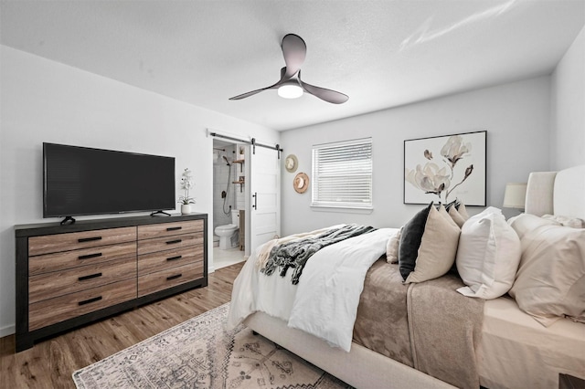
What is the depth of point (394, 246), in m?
1.836
